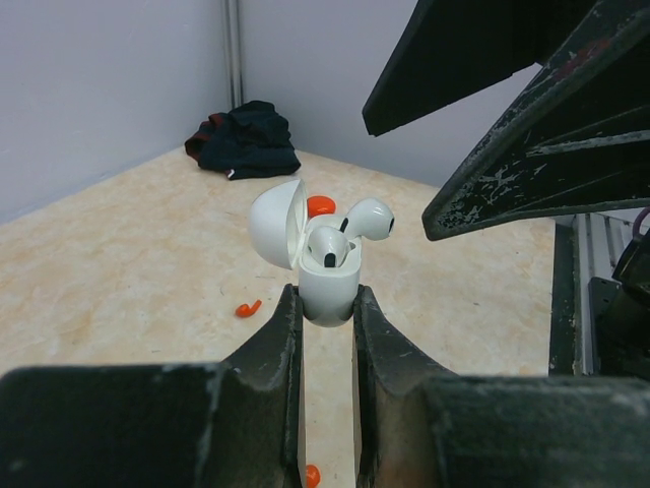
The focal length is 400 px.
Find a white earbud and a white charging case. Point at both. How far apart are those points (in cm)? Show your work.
White earbud: pixel (369, 219), depth ~ 14.0 cm
White charging case: pixel (278, 226), depth ~ 12.2 cm
Difference across the image ~ 3.0 cm
Depth difference = 14.0 - 12.2 = 1.8 cm
Total distance = sqrt(difference across the image**2 + depth difference**2) = sqrt(3.0**2 + 1.8**2) = 3.5 cm
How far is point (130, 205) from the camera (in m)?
0.604
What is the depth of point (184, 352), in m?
0.393
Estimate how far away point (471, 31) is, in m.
0.153
